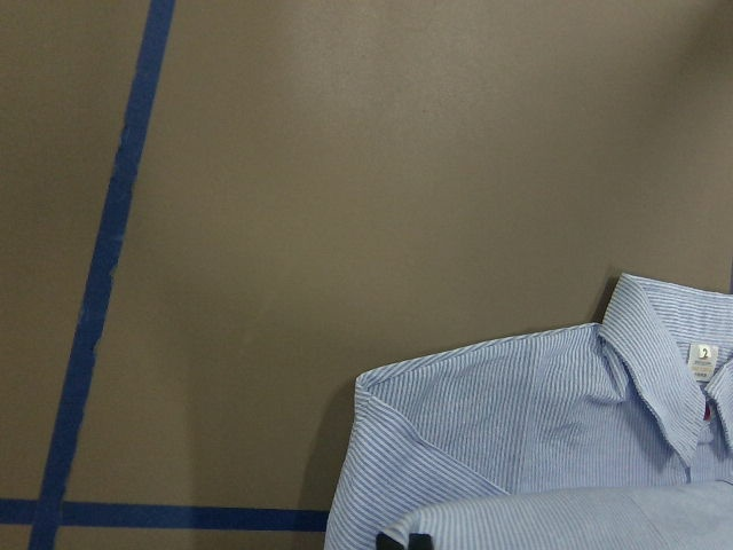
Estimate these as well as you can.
| the spot at pixel x=572, y=150 depth (millimetres) | 323 |
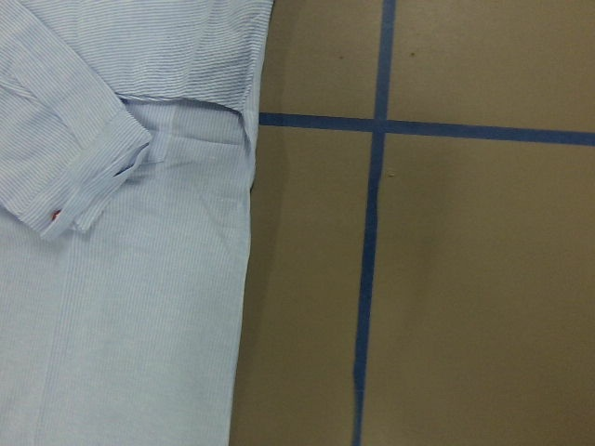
| the spot at pixel x=116, y=18 depth (millimetres) | 347 |
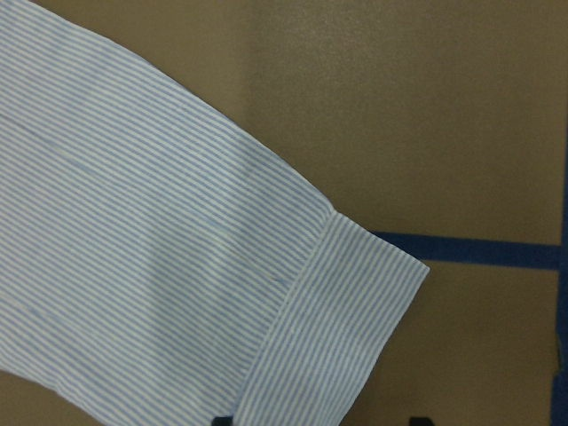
| the spot at pixel x=100, y=307 depth (millimetres) | 172 |
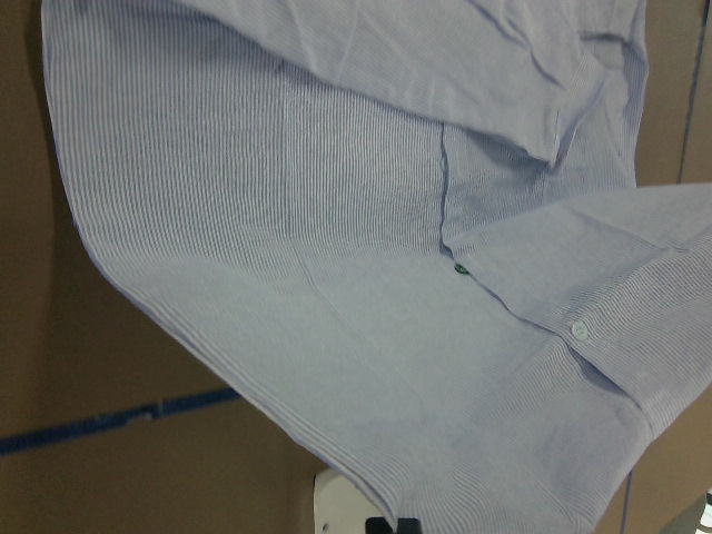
| the spot at pixel x=303, y=156 depth (millimetres) | 326 |
